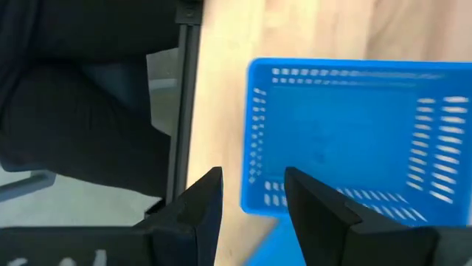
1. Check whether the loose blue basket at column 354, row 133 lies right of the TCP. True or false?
true
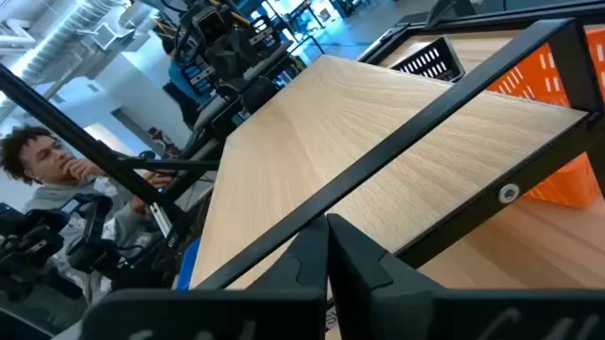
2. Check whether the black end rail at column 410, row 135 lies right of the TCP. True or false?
true
